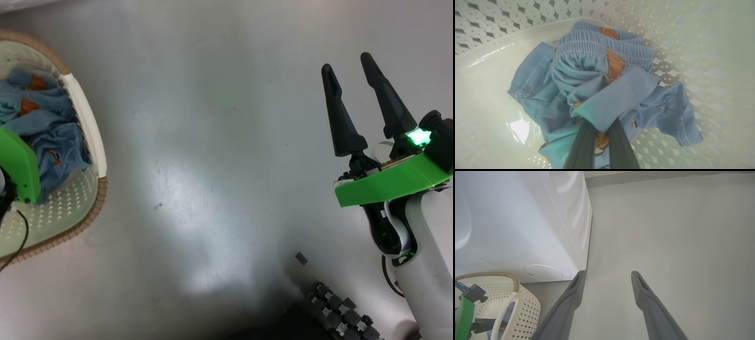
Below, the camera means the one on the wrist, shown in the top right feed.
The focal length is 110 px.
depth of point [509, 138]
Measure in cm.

About 21.2 centimeters

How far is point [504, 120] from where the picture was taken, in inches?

About 8.0 inches

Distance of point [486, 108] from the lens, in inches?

About 7.7 inches

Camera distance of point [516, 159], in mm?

About 213 millimeters

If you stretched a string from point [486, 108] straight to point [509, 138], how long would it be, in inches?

About 2.7 inches

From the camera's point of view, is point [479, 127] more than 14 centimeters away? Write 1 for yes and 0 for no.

1

